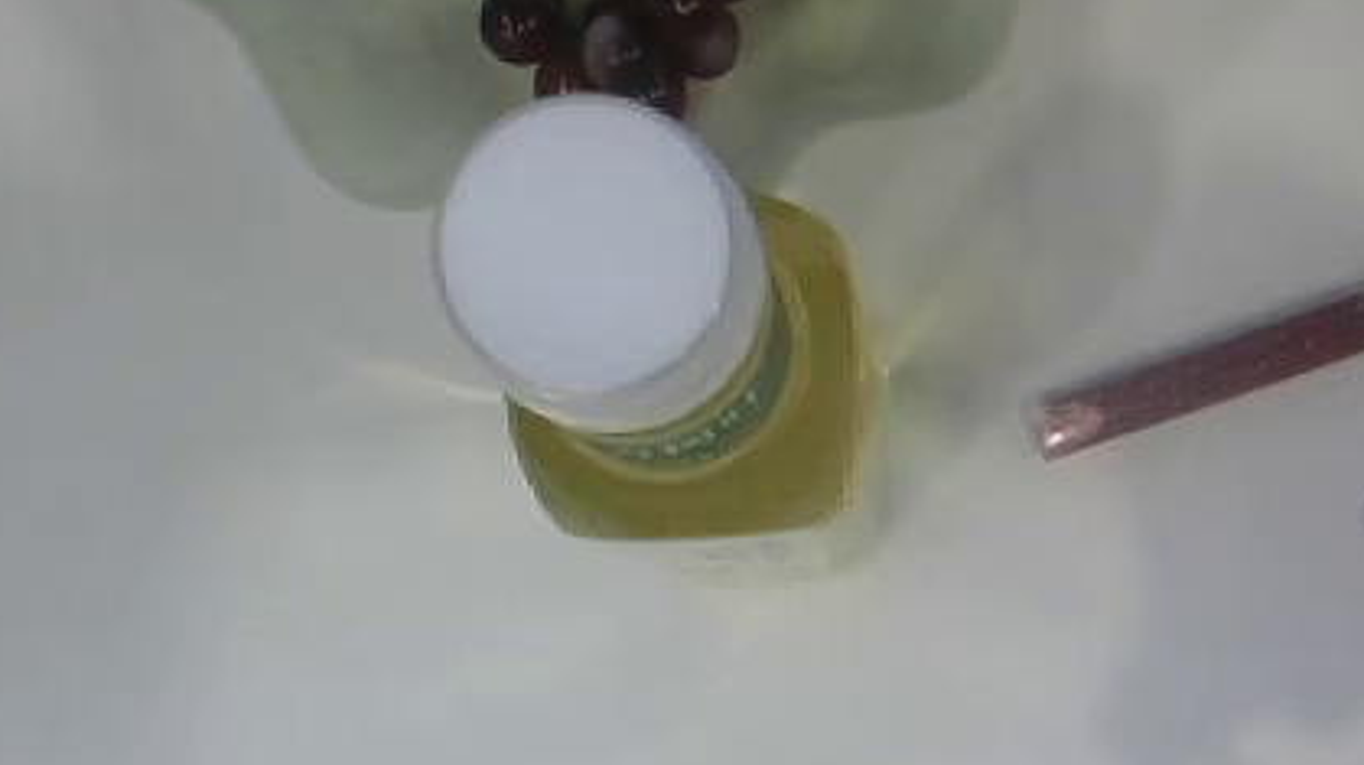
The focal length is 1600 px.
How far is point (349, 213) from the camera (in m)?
0.410
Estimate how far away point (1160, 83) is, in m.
0.404
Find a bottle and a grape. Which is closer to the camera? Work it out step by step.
Bottle: pixel (662, 323), depth ≈ 19.8 cm
Grape: pixel (525, 4), depth ≈ 37.9 cm
Comparison: 19.8 < 37.9
Closer to the camera: bottle
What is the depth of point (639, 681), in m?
0.399
